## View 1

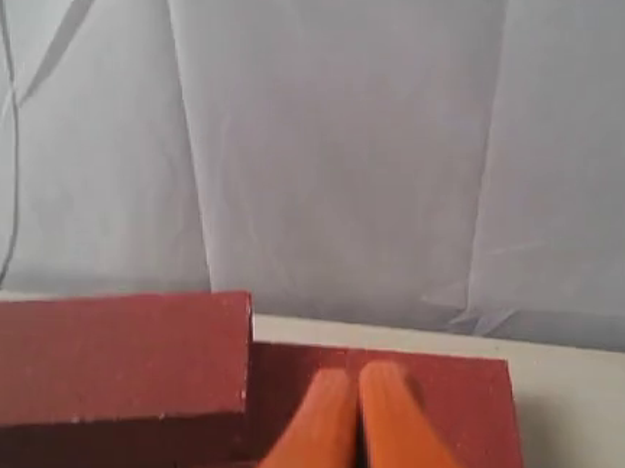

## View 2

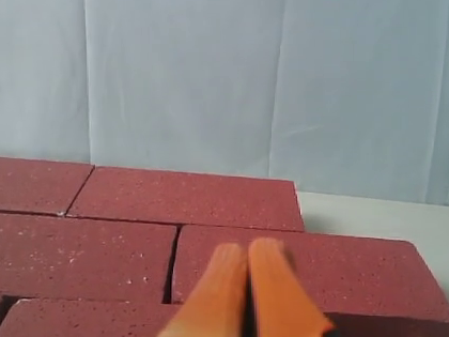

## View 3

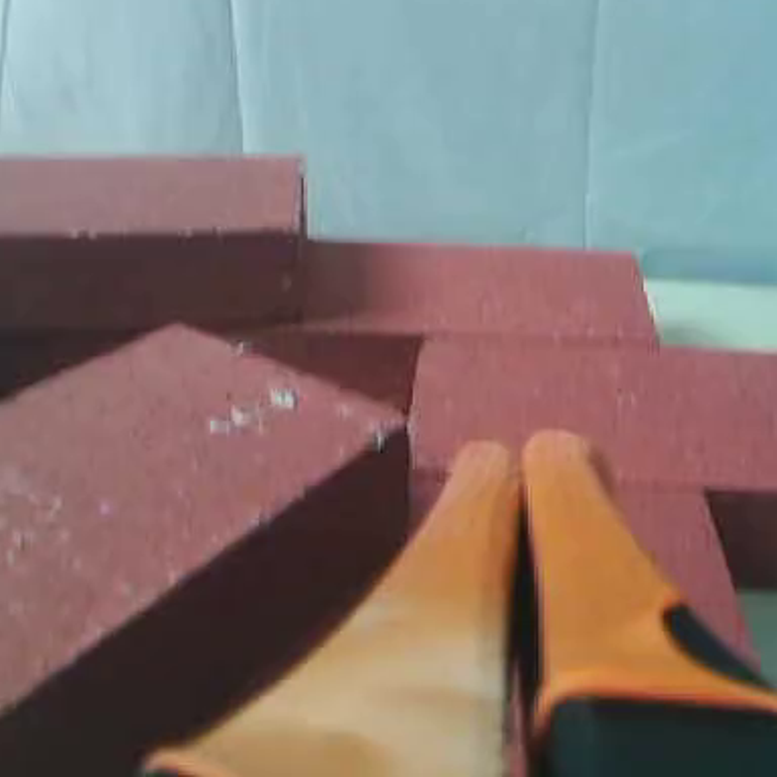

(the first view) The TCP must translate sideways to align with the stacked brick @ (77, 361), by 7.4 inches to the left.
